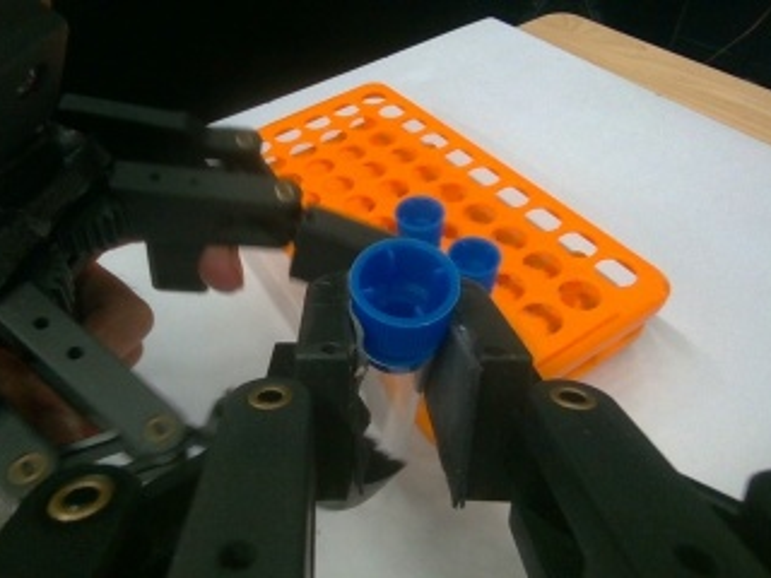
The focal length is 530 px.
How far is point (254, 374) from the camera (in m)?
0.280
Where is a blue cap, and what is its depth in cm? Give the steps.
Location: (420, 210)
Edges: (395, 211), (442, 223)
Span in the image = √((442 - 395)² + (223 - 211)²) = 49 px
Physical span ≈ 1.6 cm
Distance = focal length · physical span / span in the image = 530 · 1.6 / 49 = 17.3 cm
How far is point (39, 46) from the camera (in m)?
0.125
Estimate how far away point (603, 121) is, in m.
0.389
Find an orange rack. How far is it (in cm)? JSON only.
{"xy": [367, 150], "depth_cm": 31.9}
